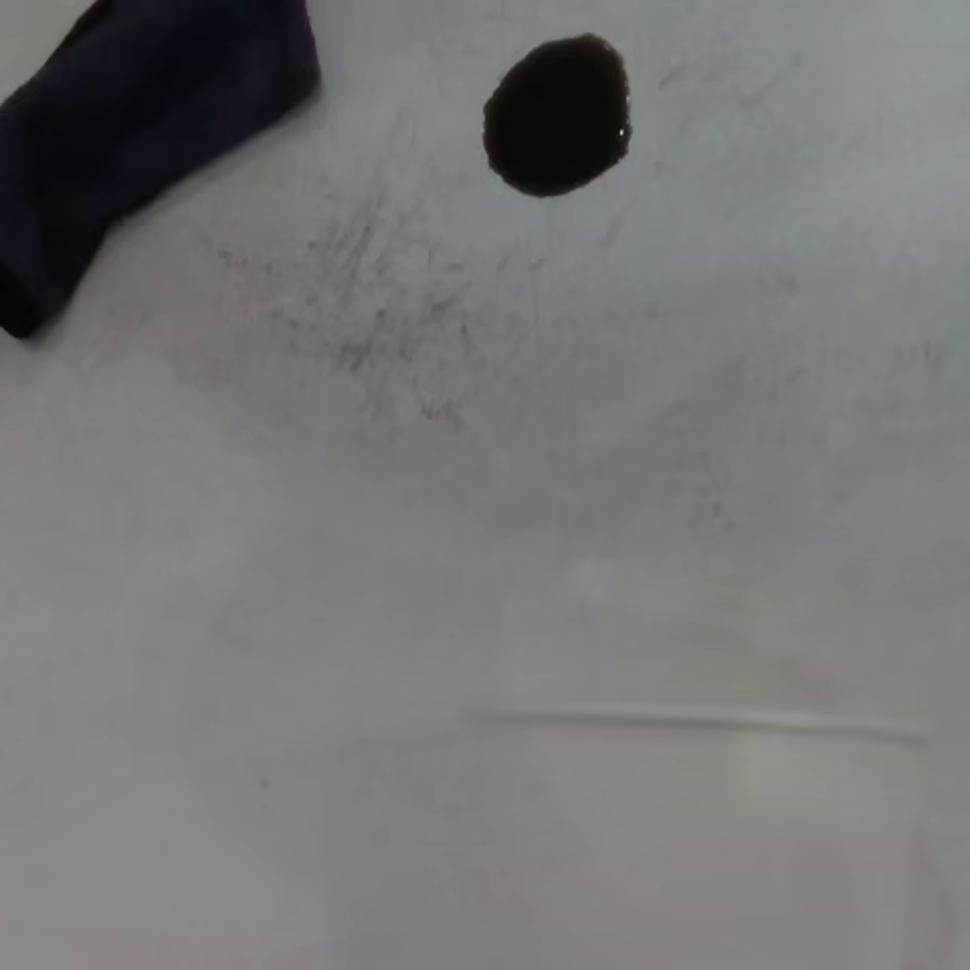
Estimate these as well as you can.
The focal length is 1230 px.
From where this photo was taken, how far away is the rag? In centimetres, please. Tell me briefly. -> Roughly 32.0 cm from the viewpoint.
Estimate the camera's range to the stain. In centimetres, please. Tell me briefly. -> Estimated at 27.8 cm.
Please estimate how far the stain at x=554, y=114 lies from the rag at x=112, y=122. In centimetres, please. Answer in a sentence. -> I'd say 11.7 cm.
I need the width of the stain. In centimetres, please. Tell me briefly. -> roughly 3.4 cm
